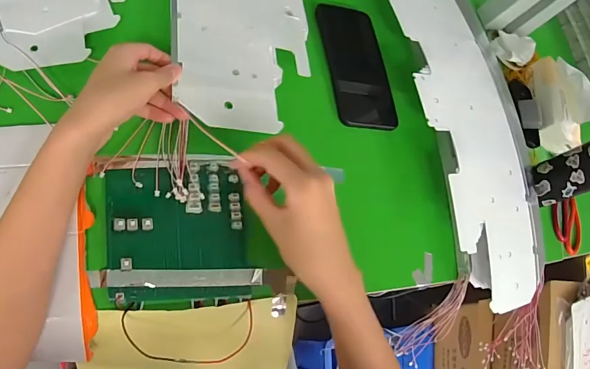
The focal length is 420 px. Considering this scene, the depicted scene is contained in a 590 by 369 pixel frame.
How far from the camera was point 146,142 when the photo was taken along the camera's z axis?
0.343m

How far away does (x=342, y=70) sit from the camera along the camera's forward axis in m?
0.457

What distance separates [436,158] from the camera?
49.0 centimetres

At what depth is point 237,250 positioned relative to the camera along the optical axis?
0.350 metres

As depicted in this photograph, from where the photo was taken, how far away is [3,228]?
0.222 metres

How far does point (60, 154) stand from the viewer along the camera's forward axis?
24.4 centimetres

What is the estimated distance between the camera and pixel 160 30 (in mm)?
383

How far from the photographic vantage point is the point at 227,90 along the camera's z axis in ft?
1.219

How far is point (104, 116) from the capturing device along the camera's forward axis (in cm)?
27.1

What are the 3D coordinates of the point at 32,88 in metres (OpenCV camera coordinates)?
(-0.226, -0.093, 0.309)

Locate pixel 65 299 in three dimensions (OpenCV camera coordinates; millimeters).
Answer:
(-176, 89, 278)

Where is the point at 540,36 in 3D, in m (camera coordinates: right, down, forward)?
(0.581, -0.338, 0.784)

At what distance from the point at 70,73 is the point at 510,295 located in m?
0.512
